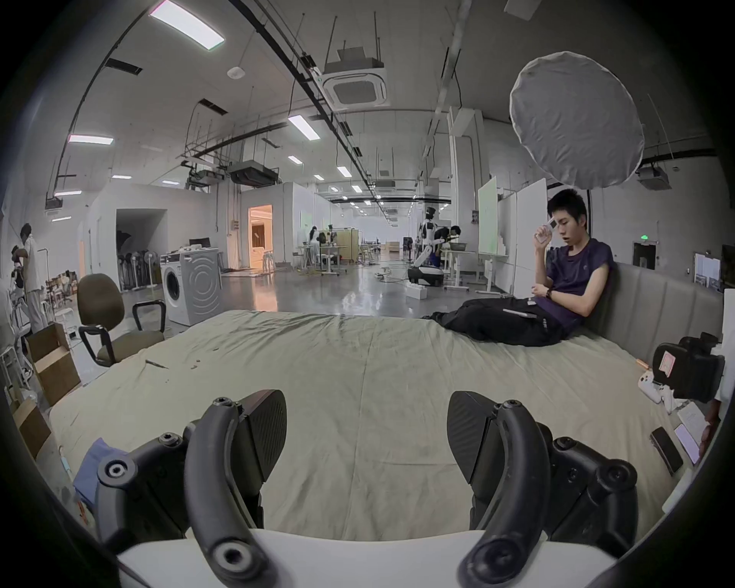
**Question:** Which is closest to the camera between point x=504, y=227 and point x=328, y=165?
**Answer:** Point x=504, y=227 is in front.

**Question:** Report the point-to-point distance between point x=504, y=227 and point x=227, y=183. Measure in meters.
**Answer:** I'd say 8.19m.

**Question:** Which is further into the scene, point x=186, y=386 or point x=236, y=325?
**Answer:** My answer is point x=236, y=325.

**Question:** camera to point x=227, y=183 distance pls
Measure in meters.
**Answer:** 5.85m.

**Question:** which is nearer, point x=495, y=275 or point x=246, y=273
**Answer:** Should be point x=495, y=275.

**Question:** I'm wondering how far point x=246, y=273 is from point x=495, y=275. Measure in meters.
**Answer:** About 6.65m, straight-line.

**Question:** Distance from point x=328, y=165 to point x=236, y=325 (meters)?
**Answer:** It's about 7.51m.

